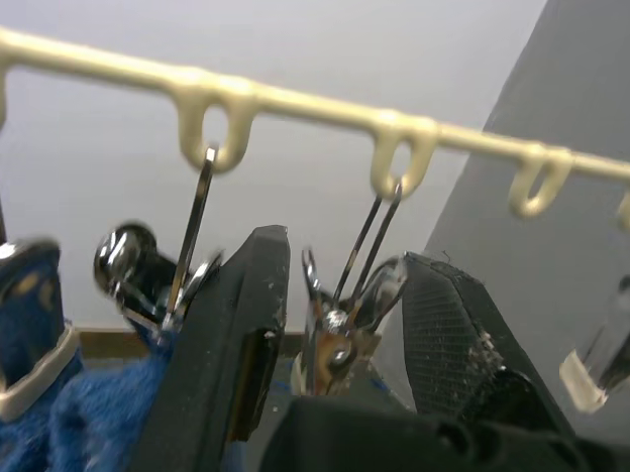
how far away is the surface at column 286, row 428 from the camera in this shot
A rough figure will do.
Close to 5 centimeters.

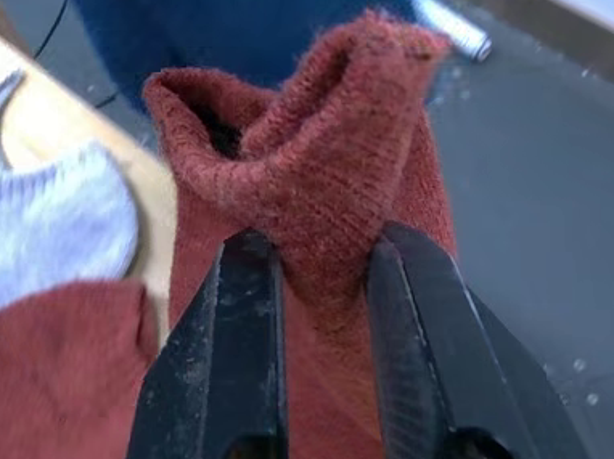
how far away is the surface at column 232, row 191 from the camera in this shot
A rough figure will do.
Close to 9 centimeters.

